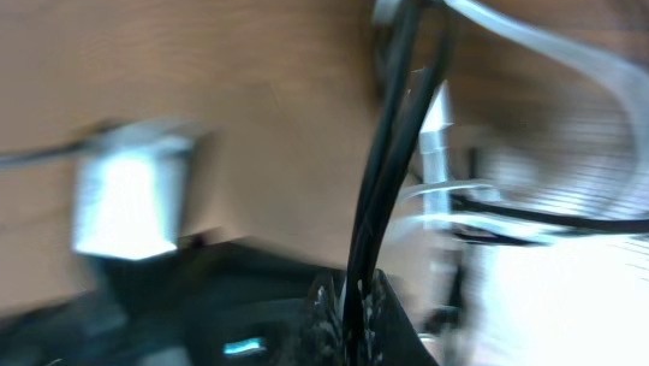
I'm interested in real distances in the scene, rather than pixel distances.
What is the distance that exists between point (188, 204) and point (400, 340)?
0.120 meters

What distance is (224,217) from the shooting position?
49.1cm

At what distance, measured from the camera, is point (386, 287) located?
0.269 ft

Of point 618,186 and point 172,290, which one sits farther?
point 618,186

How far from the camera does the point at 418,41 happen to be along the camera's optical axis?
23.9 cm

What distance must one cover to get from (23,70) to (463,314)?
0.859 metres

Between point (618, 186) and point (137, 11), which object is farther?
point (137, 11)

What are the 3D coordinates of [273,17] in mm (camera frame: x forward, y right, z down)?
(322, -42, -138)

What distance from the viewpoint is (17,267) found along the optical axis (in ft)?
2.647

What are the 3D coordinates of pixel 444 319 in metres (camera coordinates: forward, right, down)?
(0.290, 0.090, 0.102)

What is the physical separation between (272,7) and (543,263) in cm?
27.5

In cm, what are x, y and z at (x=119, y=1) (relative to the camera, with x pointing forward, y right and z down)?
(51.8, -27.1, -24.0)

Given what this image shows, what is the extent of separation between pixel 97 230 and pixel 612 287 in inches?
9.64

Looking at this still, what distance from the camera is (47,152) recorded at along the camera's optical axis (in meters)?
0.791

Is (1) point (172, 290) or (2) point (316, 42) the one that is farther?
(2) point (316, 42)

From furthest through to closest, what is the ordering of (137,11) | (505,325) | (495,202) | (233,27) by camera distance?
(137,11)
(233,27)
(505,325)
(495,202)

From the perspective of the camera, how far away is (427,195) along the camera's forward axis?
269 millimetres

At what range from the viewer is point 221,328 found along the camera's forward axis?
0.458 ft

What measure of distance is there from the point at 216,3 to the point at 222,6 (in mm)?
10

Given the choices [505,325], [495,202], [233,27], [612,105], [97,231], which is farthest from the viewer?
[233,27]

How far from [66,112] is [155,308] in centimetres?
82.0

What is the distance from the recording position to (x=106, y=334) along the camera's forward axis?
0.147 metres

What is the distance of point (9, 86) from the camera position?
73.0cm
